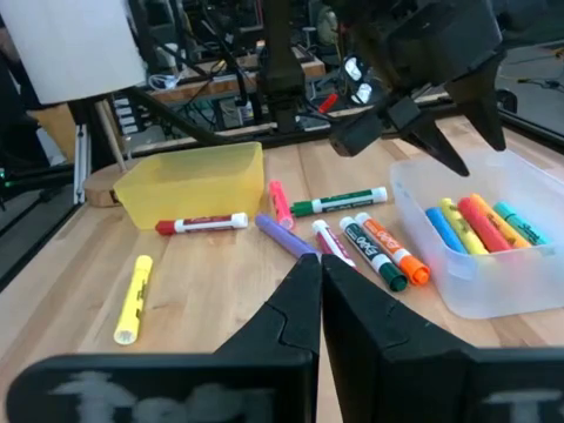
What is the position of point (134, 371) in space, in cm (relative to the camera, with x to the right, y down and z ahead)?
(-1.3, 1.4, 3.4)

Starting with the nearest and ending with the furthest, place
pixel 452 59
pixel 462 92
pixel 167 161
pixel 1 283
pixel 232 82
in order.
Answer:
pixel 452 59, pixel 462 92, pixel 1 283, pixel 167 161, pixel 232 82

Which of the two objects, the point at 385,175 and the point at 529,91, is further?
the point at 529,91

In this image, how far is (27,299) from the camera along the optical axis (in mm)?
422

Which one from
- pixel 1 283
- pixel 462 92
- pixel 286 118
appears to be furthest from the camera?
pixel 286 118

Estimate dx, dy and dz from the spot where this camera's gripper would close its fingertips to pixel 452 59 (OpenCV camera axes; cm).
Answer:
(9.9, -11.9, 13.9)

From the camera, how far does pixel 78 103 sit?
0.666 meters

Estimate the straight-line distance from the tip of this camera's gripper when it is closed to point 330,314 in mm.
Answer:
21

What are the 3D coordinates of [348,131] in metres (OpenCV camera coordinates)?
(0.050, -0.060, 0.287)

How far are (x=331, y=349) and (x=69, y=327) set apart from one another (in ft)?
1.170

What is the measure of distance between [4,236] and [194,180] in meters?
2.923

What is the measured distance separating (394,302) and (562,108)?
3.955 meters

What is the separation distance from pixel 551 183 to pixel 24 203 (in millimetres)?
3739

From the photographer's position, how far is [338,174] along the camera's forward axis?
0.582 metres

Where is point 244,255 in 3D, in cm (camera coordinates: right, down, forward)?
(-4.1, 4.9, 42.6)

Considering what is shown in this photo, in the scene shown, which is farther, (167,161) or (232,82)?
(232,82)

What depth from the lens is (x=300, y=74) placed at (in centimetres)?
66.5

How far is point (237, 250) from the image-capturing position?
1.439ft

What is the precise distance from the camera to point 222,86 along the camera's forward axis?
1672 mm

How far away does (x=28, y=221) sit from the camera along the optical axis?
288.5 centimetres

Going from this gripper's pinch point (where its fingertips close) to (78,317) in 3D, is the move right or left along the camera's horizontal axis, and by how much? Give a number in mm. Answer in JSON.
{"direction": "left", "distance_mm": 212}

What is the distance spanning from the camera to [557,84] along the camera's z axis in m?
3.541

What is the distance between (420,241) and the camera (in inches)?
13.84

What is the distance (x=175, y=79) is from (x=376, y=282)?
1.759 m

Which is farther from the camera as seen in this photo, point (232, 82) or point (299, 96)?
point (232, 82)

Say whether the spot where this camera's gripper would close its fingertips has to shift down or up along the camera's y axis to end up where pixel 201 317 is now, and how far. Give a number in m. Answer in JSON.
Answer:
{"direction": "down", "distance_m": 0.076}
